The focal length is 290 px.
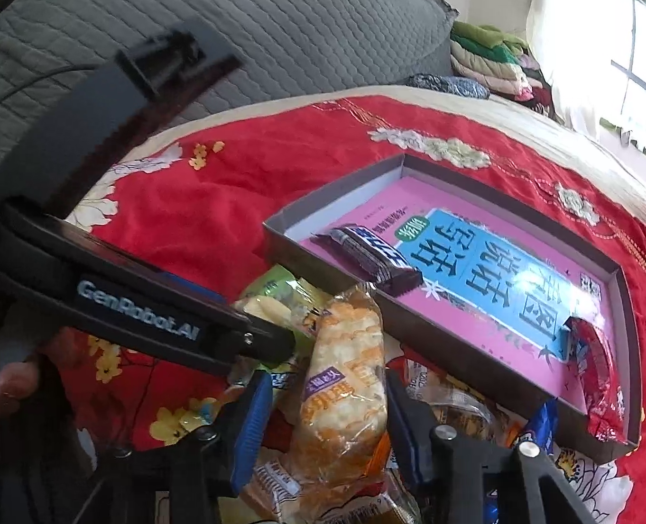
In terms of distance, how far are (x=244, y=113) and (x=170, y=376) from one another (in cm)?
59.1

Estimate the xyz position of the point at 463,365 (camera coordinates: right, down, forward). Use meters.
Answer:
(0.077, 0.054, 0.138)

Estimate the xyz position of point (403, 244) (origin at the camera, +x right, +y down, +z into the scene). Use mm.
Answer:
(68, -15, 238)

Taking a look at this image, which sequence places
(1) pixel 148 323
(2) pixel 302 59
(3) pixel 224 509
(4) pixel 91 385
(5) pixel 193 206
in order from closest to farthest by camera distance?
(1) pixel 148 323
(3) pixel 224 509
(4) pixel 91 385
(5) pixel 193 206
(2) pixel 302 59

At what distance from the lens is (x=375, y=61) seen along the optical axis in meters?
0.918

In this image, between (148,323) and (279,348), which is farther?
(279,348)

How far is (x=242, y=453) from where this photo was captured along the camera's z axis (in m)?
0.067

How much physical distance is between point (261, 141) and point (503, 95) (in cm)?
171.1

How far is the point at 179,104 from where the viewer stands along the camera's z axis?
0.083 metres

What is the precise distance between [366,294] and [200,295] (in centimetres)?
8.8

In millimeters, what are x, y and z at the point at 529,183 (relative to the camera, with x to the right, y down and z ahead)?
(306, -130, 348)

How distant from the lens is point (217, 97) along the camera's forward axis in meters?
0.591

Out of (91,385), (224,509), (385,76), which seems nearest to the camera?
(224,509)

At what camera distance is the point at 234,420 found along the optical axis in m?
0.078

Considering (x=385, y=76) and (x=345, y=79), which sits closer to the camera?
(x=345, y=79)

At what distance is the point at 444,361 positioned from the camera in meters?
0.146

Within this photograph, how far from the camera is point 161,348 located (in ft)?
0.221

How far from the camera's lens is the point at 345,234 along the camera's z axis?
8.46 inches

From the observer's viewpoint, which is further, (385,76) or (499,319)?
(385,76)

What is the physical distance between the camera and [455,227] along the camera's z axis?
265mm

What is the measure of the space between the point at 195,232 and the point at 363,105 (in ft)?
1.739

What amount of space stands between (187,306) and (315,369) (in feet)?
0.197

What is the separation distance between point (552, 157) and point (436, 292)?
0.674 meters
